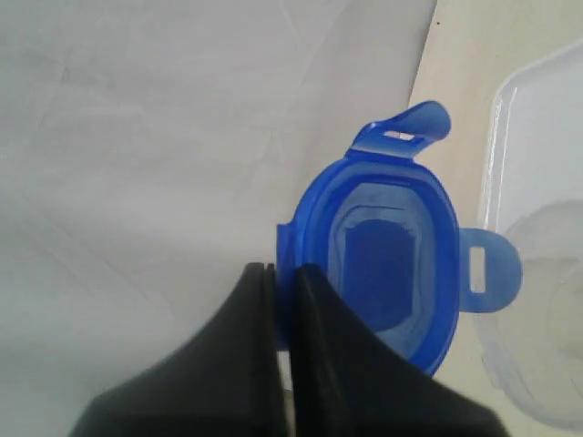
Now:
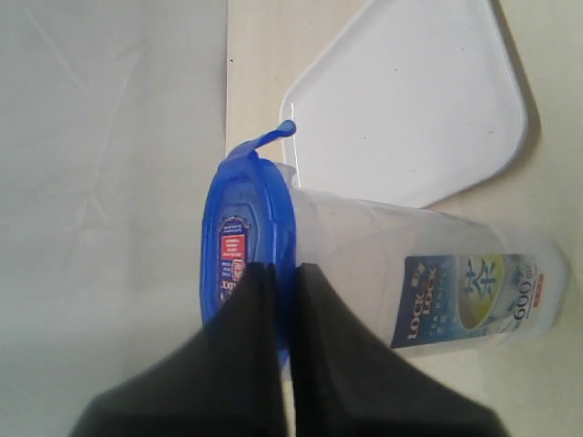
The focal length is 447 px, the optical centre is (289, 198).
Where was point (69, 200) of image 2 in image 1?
[256, 132]
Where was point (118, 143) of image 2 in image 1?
[309, 87]
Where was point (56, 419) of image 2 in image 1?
[204, 320]
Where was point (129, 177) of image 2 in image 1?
[311, 123]
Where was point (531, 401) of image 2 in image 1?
out of view
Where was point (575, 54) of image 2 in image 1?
out of view
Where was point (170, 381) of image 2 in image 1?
on the gripper
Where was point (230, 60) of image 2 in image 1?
[435, 22]
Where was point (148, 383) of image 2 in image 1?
on the gripper
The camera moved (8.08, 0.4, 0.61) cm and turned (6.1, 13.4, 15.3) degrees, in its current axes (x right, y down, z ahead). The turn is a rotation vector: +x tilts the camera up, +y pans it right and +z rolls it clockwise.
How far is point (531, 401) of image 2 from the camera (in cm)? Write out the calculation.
In image 1: out of view, so can't triangulate
Depth ≈ 24.1 cm
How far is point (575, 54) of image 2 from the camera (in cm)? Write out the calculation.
In image 1: out of view, so can't triangulate
Depth ≈ 23.7 cm
